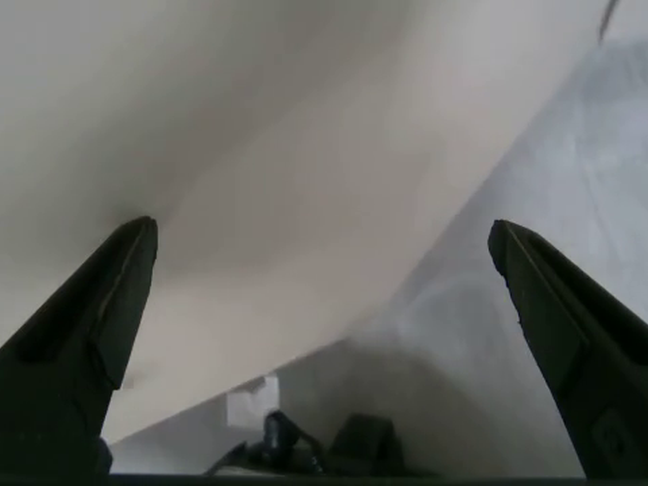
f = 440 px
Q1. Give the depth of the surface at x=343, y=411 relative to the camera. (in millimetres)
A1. The surface at x=343, y=411 sits about 662 millimetres away.

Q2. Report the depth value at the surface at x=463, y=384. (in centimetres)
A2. Roughly 60.2 centimetres.

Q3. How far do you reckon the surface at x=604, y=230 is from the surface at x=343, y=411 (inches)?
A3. About 16.6 inches apart.

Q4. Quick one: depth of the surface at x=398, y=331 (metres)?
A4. 0.646 metres from the camera.

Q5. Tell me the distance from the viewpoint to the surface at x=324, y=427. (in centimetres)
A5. Estimated at 67.2 centimetres.

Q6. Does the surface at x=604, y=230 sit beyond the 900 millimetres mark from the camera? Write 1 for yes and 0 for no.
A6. 0

